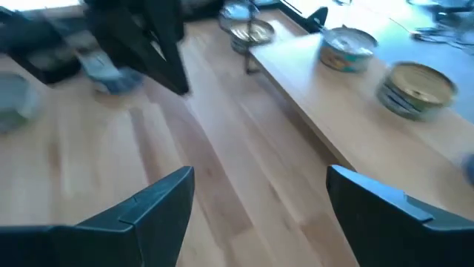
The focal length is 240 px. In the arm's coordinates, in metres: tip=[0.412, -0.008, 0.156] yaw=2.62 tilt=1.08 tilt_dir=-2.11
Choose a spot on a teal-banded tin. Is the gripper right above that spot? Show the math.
Teal-banded tin: at (417, 91)
Going straight down, the gripper lands at: (246, 265)
Error right in the picture ≈ 0.214 m
Error up in the picture ≈ 0.182 m
Picture right, in the arm's axes = (cos(yaw), sin(yaw)) = (cos(2.62), sin(2.62)) = (-0.867, 0.498)
Picture up, in the arm's axes = (-sin(yaw), cos(yaw)) = (-0.498, -0.867)
Move = error right × picture right + error up × picture up = 0.214 × (-0.867, 0.498) + 0.182 × (-0.498, -0.867) = (-0.276, -0.051) m
Goal = tip + move = (0.412, -0.008) + (-0.276, -0.051) = (0.136, -0.059) m
Length of the move = √((-0.276)² + (-0.051)²) = 0.281 m
Lined up (within 0.02 m)? 0.281 ≥ 0.02, so no
